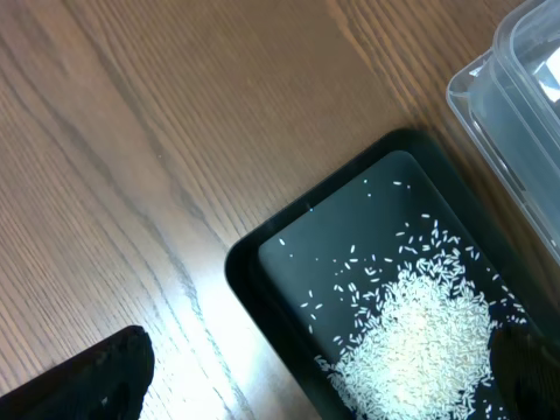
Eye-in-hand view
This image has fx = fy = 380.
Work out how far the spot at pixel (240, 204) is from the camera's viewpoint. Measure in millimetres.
336 millimetres
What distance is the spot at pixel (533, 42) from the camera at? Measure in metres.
0.287 metres
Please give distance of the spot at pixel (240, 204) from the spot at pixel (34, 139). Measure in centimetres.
20.3 centimetres
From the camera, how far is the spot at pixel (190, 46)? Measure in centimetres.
34.5 centimetres
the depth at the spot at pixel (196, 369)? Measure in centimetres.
34.0 centimetres
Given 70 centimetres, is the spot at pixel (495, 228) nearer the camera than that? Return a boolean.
true
